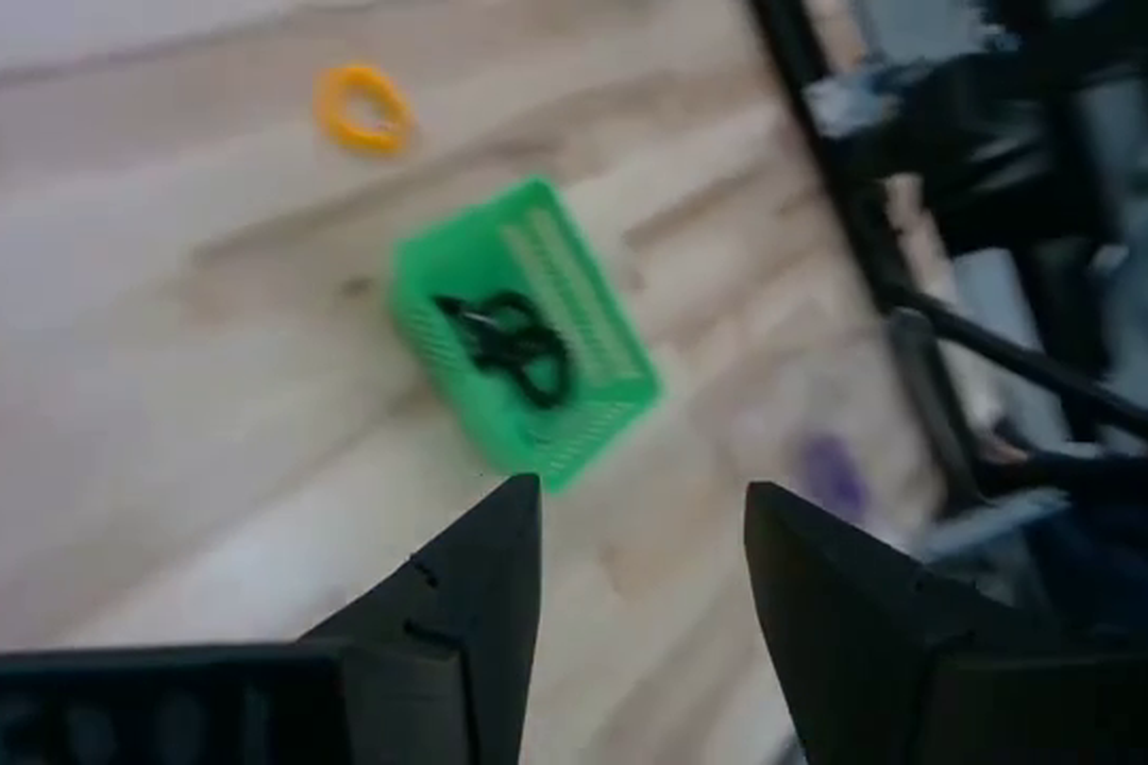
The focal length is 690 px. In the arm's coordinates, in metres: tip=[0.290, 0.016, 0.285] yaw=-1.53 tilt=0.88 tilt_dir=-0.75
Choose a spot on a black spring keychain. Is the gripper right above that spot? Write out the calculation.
Black spring keychain: pixel (511, 341)
Where the gripper would land: (203, 535)
Gap right in the image ≈ 0.153 m
Gap up in the image ≈ 0.122 m
Image right, in the arm's axes = (cos(yaw), sin(yaw)) = (cos(-1.53), sin(-1.53)) = (0.041, -0.999)
Image up, in the arm's axes = (-sin(yaw), cos(yaw)) = (0.999, 0.041)
Move = gap right · image right + gap up · image up = 0.153 · (0.041, -0.999) + 0.122 · (0.999, 0.041) = (0.128, -0.148) m
Target = tip + move = (0.290, 0.016) + (0.128, -0.148) = (0.418, -0.132) m
Distance to move = √(0.128² + (-0.148)²) = 0.196 m
Lined up (within 0.02 m)? 0.196 ≥ 0.02, so no
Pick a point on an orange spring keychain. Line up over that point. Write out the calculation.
Orange spring keychain: pixel (351, 81)
Where the gripper would land: (203, 535)
Gap right in the image ≈ 0.050 m
Gap up in the image ≈ 0.280 m
Image right, in the arm's axes = (cos(yaw), sin(yaw)) = (cos(-1.53), sin(-1.53)) = (0.041, -0.999)
Image up, in the arm's axes = (-sin(yaw), cos(yaw)) = (0.999, 0.041)
Move = gap right · image right + gap up · image up = 0.050 · (0.041, -0.999) + 0.280 · (0.999, 0.041) = (0.282, -0.038) m
Target = tip + move = (0.290, 0.016) + (0.282, -0.038) = (0.572, -0.022) m
Distance to move = √(0.282² + (-0.038)²) = 0.285 m
Lined up already (within 0.02 m)? 0.285 ≥ 0.02, so no
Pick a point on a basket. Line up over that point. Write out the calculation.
Basket: pixel (507, 245)
Where the gripper would land: (203, 535)
Gap right in the image ≈ 0.144 m
Gap up in the image ≈ 0.182 m
Image right, in the arm's axes = (cos(yaw), sin(yaw)) = (cos(-1.53), sin(-1.53)) = (0.041, -0.999)
Image up, in the arm's axes = (-sin(yaw), cos(yaw)) = (0.999, 0.041)
Move = gap right · image right + gap up · image up = 0.144 · (0.041, -0.999) + 0.182 · (0.999, 0.041) = (0.188, -0.136) m
Target = tip + move = (0.290, 0.016) + (0.188, -0.136) = (0.478, -0.120) m
Distance to move = √(0.188² + (-0.136)²) = 0.232 m
Lined up already (within 0.02 m)? 0.232 ≥ 0.02, so no
